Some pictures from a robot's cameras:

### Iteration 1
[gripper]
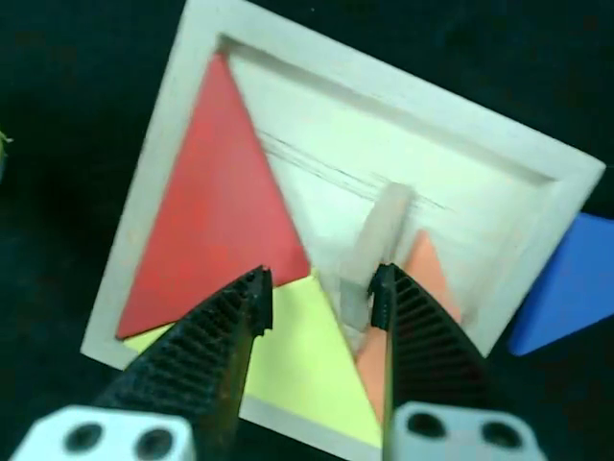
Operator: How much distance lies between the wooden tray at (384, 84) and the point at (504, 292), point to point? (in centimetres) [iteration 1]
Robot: 7.5 centimetres.

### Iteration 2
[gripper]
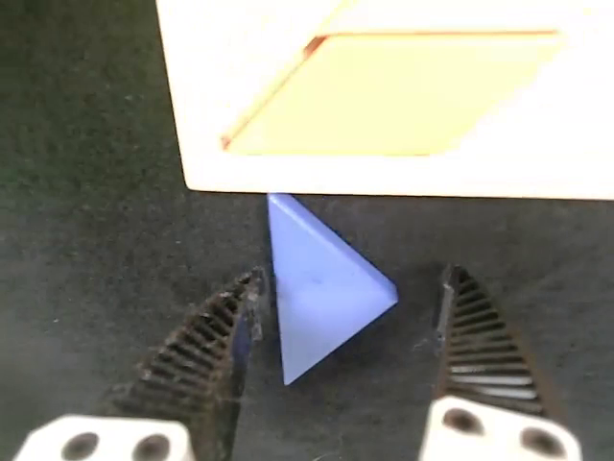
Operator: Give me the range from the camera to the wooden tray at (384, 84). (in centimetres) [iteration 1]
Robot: 12.3 centimetres.
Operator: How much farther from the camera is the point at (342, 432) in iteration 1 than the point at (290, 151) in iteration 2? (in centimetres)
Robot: 3.9 centimetres.
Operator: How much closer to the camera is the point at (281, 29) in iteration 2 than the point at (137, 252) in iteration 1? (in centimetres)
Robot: 3.8 centimetres.
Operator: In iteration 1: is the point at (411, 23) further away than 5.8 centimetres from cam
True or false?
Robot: True.
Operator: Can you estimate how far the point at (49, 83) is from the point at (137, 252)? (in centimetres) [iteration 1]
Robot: 5.6 centimetres.
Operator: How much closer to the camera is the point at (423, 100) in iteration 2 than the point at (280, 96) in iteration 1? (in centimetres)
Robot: 2.2 centimetres.
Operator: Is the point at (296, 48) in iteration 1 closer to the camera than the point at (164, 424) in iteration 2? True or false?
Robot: False.
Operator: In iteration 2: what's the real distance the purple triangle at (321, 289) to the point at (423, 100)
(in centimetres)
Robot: 6.1 centimetres.
